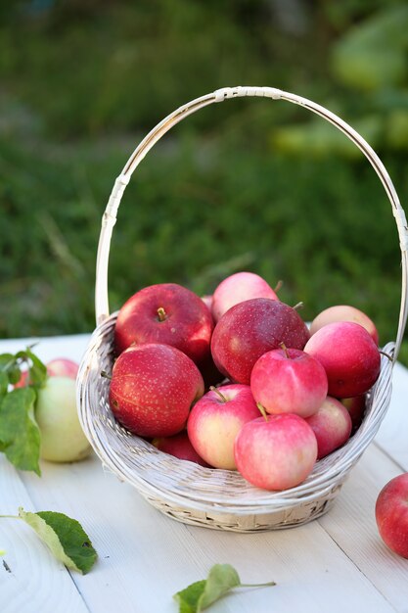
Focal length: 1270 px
distance the spot at pixel (x=361, y=363) to the green apple located at (x=60, y=422):
9.2 inches.
distance the pink apple located at (x=165, y=320) to the apple in basket located at (x=254, y=335):
3.6 inches.
distance the leaf on table located at (x=63, y=539) to the spot at pixel (x=399, y=386):
14.5 inches.
distance the spot at pixel (x=392, y=513) to the spot at pixel (x=308, y=520):
2.6 inches.
lens-to-apple in basket located at (x=254, y=335) distance:
35.1 inches.
the green apple located at (x=60, y=422) depth from viewpoint:
37.7 inches.
measured depth of the leaf on table located at (x=63, y=539):
33.2 inches.
